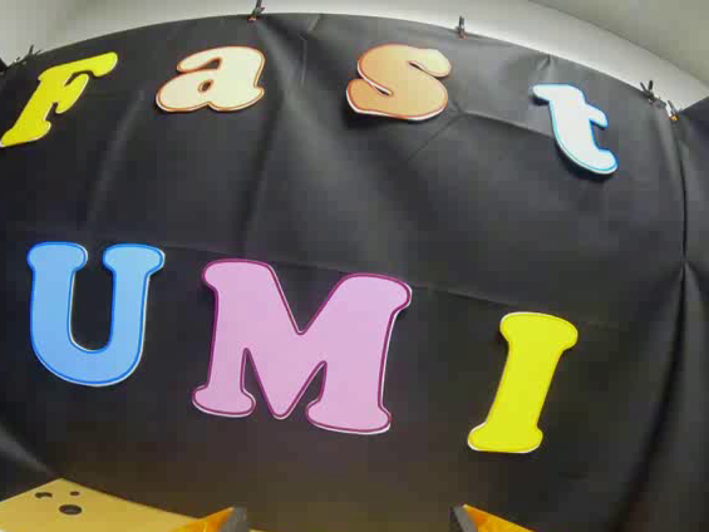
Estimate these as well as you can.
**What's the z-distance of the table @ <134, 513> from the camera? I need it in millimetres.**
638 millimetres

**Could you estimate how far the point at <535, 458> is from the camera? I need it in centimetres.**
71.3 centimetres

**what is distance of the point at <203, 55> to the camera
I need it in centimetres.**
78.8 centimetres

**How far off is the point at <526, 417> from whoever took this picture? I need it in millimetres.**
718 millimetres

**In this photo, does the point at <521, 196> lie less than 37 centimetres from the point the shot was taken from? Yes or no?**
no

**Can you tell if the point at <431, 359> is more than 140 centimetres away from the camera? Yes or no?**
no

